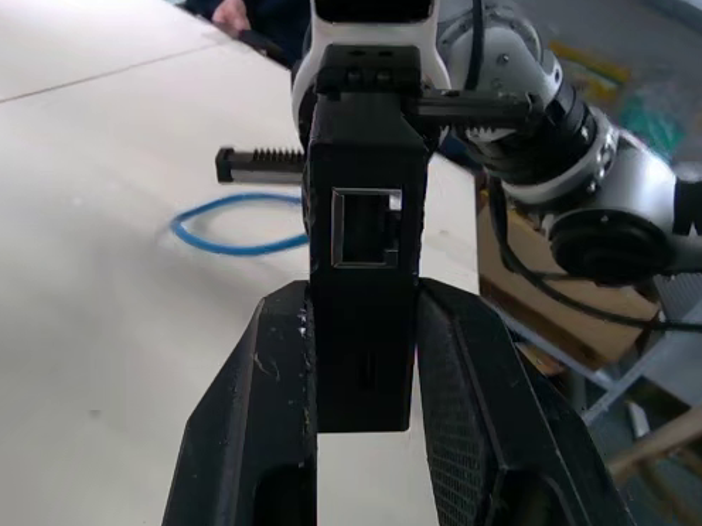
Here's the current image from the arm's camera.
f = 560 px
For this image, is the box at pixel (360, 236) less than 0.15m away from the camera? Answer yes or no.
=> yes
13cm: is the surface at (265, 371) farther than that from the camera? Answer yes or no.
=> no
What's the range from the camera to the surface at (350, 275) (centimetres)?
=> 9.6cm
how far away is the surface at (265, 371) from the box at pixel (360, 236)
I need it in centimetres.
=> 3.5cm
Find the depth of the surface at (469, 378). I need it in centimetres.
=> 7.1cm
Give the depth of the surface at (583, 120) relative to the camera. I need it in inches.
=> 11.6in
